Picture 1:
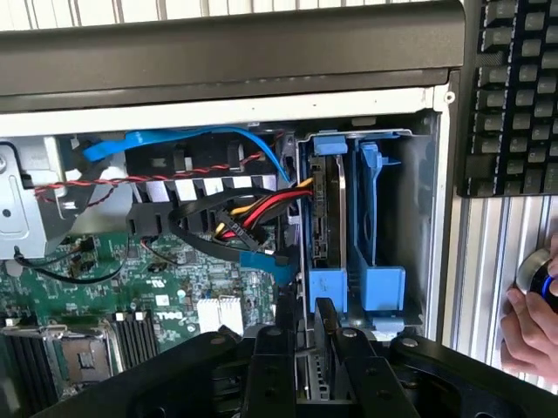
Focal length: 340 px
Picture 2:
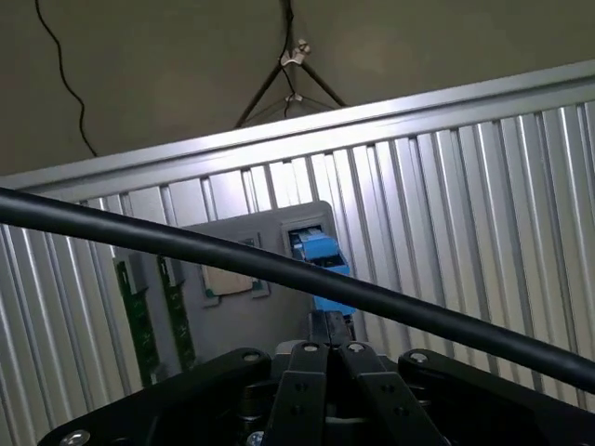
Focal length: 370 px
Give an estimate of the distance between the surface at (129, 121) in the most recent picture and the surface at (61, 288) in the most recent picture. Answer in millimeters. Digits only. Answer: 979
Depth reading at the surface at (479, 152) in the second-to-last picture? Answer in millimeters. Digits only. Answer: 304
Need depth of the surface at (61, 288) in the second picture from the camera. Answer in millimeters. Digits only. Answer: 352
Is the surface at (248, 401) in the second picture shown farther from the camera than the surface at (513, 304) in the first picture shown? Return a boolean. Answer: false
